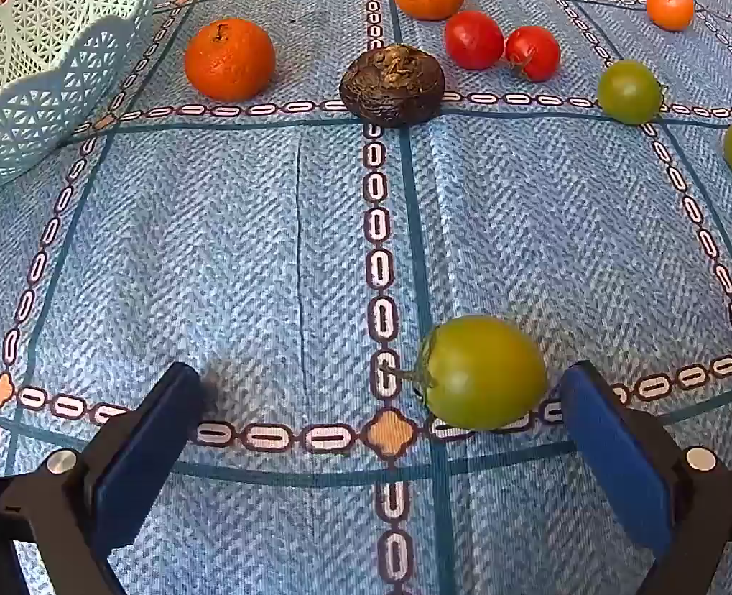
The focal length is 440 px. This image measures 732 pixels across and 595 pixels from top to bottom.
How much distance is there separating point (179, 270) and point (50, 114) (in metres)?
0.082

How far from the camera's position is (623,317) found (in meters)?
0.121

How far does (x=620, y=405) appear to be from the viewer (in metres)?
0.083

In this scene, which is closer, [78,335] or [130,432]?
[130,432]

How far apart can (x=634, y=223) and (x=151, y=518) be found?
17.9 centimetres

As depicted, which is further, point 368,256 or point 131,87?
point 131,87

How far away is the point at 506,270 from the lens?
0.131m

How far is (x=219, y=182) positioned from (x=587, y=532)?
16.2cm

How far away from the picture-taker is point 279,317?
0.414 ft

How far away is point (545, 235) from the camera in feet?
0.447

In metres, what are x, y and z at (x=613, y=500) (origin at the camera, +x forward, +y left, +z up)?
(0.076, -0.051, -0.044)

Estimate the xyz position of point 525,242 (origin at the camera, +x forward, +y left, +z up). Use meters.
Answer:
(0.136, -0.051, 0.017)

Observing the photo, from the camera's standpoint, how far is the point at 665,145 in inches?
6.13

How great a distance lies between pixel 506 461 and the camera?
104mm

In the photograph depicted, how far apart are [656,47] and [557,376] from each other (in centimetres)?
23.1

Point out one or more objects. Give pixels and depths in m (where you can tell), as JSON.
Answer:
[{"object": "dark shrivelled fruit", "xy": [392, 85], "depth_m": 0.148}, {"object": "pale green lattice basket", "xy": [1, 89]}, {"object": "large mandarin", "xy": [230, 57], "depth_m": 0.151}, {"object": "blue patterned tablecloth", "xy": [238, 241], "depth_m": 0.139}]

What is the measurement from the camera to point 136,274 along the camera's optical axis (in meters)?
0.132

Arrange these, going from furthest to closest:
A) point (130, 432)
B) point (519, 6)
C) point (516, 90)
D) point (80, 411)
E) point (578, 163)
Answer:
point (519, 6)
point (516, 90)
point (578, 163)
point (80, 411)
point (130, 432)
